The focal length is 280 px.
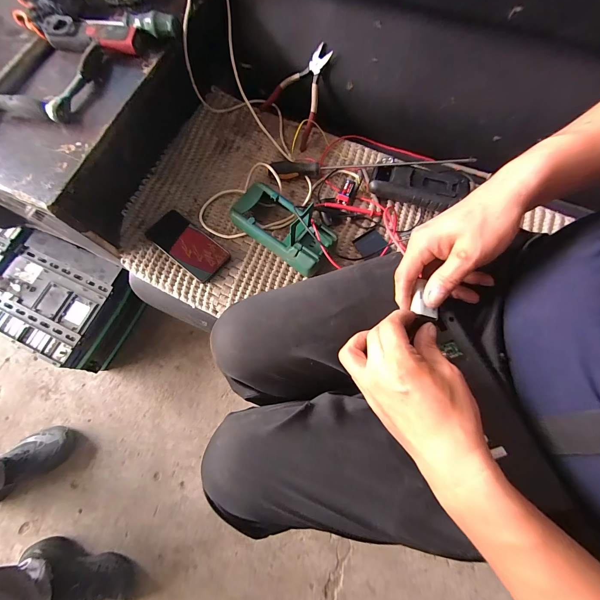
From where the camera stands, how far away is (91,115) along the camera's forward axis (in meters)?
0.442

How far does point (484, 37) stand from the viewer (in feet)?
1.561

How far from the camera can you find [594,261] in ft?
0.899

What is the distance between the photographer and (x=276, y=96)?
0.619 meters

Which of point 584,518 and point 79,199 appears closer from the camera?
point 584,518

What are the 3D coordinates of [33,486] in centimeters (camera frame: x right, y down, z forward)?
(-72.7, 50.6, 74.3)

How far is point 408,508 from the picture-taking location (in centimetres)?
28.9

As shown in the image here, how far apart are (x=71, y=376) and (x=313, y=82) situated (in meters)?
1.017

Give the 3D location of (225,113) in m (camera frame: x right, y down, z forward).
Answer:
(-0.172, -0.424, 0.636)

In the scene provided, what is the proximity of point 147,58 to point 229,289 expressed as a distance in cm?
41.6

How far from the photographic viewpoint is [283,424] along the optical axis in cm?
32.8

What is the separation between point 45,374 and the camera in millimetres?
830

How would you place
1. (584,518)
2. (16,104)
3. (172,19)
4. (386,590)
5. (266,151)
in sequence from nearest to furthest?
(584,518) → (16,104) → (172,19) → (266,151) → (386,590)

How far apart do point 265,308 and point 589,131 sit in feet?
1.156

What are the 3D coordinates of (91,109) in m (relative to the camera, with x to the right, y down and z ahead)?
(-0.341, -0.311, 0.446)

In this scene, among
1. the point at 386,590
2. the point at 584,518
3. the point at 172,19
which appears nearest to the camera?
the point at 584,518

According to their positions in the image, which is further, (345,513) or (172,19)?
(172,19)

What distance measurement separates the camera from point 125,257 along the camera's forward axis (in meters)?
0.549

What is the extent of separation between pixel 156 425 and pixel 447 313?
821 millimetres

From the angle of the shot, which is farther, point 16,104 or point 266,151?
point 266,151

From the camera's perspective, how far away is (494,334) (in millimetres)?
313

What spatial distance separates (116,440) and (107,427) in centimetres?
4.6

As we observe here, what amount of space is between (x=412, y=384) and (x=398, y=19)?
0.630m
